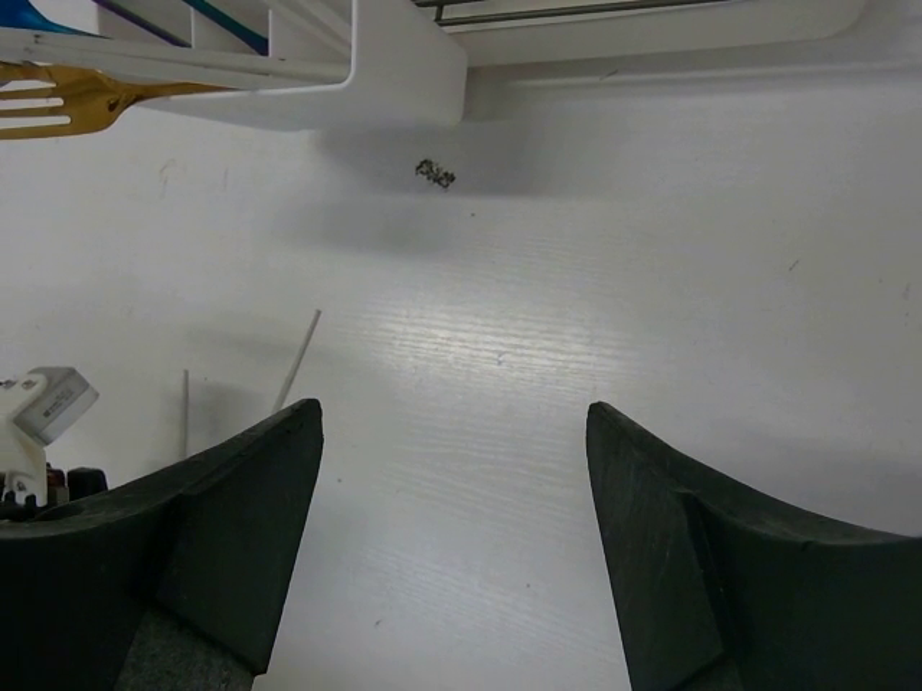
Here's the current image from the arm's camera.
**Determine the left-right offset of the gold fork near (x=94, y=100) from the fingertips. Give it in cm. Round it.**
15 centimetres left.

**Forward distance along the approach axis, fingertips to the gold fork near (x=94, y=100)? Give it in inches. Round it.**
Approx. 6 inches.

